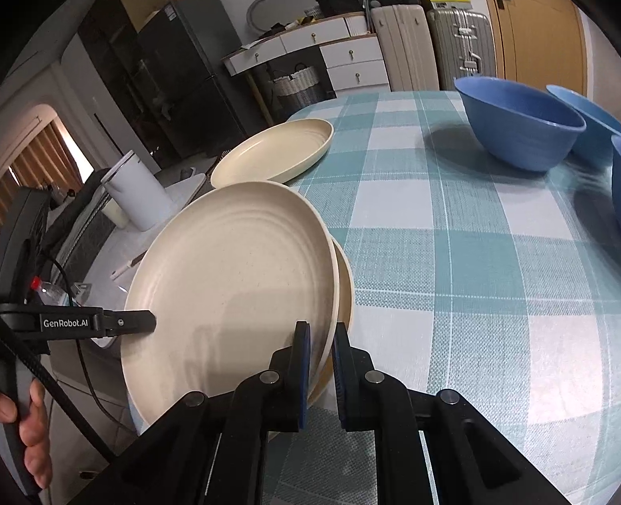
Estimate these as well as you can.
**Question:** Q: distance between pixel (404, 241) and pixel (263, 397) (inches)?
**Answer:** About 6.3 in, straight-line.

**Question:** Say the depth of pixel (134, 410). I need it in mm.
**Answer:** Approximately 158 mm.

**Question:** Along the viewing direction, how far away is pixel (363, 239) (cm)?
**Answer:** Around 20.0 cm.

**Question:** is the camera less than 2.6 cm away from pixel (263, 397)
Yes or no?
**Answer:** No

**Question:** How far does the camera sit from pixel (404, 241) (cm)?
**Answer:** Close to 18.5 cm.

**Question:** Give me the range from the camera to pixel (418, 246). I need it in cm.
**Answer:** It's 17.8 cm away.

